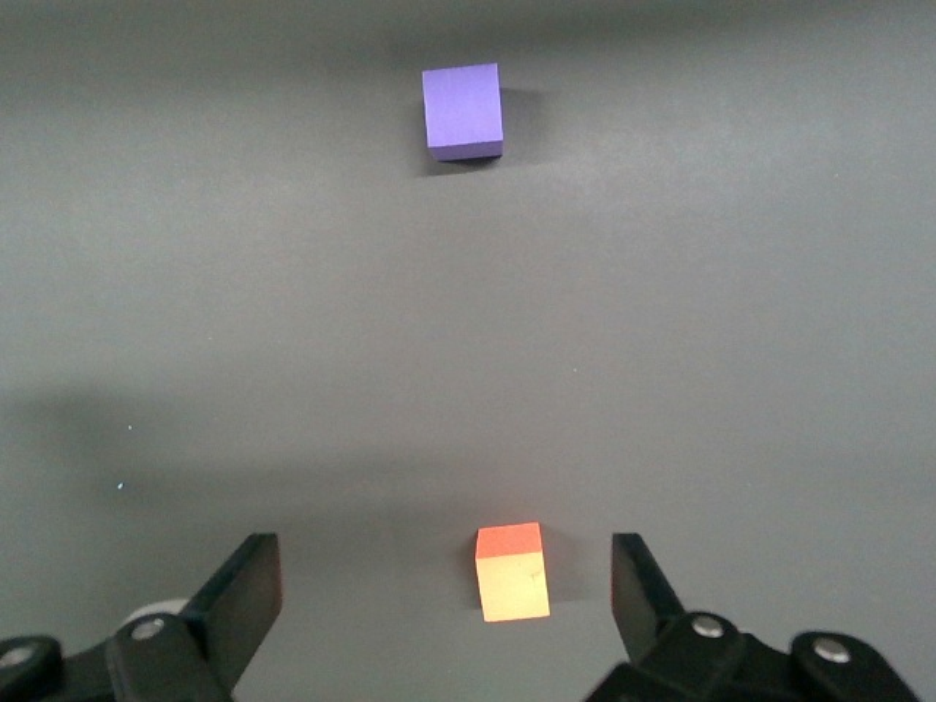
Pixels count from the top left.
the purple block at pixel [459, 95] grasp width - 0.063 m.
